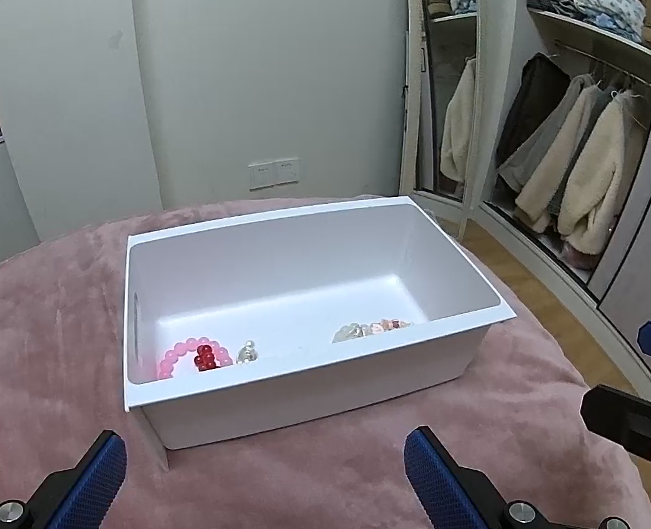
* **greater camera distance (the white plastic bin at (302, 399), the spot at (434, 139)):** spot at (434, 139)
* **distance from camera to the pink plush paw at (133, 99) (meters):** Not found
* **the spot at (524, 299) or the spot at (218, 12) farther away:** spot at (524, 299)
